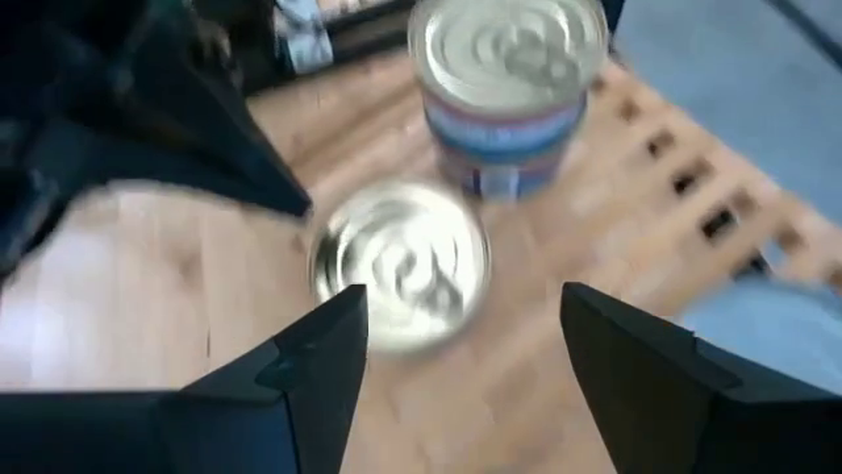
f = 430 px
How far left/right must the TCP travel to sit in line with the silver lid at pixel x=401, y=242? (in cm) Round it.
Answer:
2 left
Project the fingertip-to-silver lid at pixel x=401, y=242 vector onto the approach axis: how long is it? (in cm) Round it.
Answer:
9
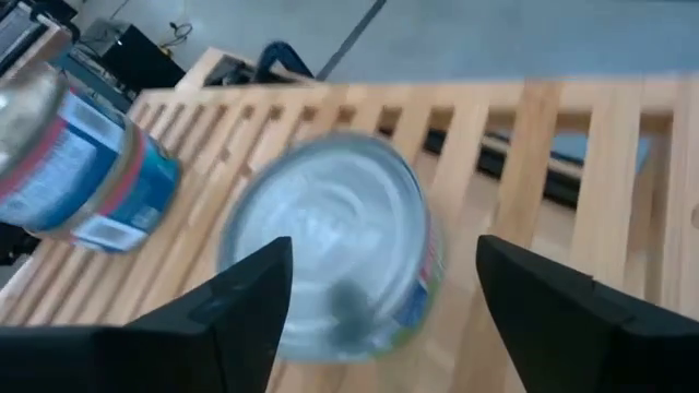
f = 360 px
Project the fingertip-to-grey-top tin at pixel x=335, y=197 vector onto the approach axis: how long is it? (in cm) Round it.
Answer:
3
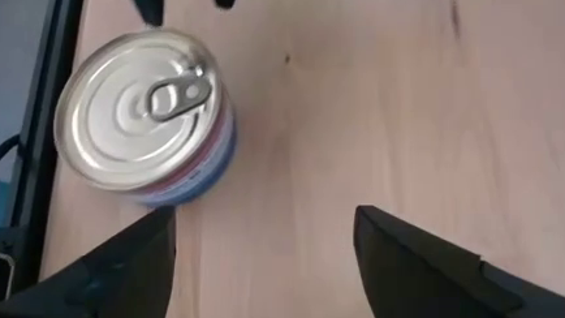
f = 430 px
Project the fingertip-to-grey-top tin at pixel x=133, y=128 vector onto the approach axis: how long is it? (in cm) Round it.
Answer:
9
